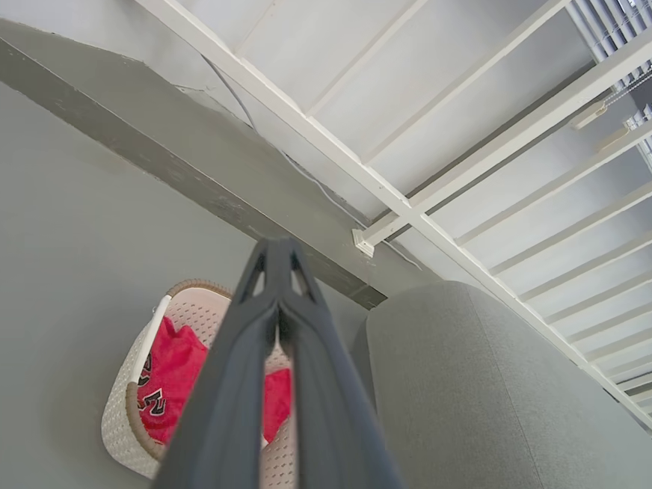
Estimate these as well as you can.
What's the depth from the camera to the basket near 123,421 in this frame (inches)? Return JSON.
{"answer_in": 13.2}
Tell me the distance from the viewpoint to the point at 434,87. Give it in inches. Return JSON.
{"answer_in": 40.0}
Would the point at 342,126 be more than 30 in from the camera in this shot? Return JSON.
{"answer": true}
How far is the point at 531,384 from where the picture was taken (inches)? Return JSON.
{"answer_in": 23.6}
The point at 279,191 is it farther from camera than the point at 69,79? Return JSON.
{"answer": true}
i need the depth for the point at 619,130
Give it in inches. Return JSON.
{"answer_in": 39.1}
